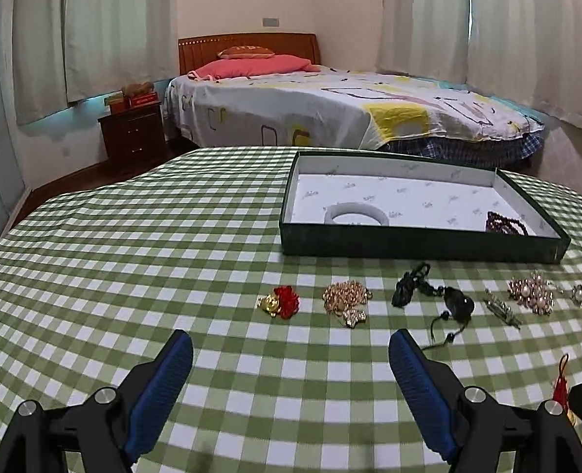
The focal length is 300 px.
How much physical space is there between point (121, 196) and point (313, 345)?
1.241 ft

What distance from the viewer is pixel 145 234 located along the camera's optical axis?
0.320m

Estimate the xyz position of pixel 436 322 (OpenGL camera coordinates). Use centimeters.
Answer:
(11.0, -6.3, -20.2)

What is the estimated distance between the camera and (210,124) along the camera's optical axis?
1.394 m

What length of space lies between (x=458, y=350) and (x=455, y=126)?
0.814 meters

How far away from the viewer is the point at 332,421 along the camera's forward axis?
0.476ft

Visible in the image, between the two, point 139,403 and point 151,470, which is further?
point 151,470

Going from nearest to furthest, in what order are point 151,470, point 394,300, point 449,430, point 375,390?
1. point 449,430
2. point 151,470
3. point 375,390
4. point 394,300

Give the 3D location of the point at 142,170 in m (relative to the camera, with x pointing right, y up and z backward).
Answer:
(-1.087, 0.494, -1.989)

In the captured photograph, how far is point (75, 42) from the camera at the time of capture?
1.414m

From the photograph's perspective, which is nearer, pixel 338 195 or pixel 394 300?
pixel 394 300

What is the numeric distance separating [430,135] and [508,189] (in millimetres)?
387

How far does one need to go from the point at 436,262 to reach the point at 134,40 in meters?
2.486

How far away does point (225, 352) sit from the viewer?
18.8 cm

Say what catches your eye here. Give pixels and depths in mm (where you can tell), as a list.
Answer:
- dark beaded bracelet (506,224)
- pale bangle (357,209)
- small red-and-gold charm (285,303): 214 mm

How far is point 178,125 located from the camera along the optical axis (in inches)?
75.39

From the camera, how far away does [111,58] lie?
166.6 cm

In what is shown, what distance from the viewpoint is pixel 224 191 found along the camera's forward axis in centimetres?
40.2
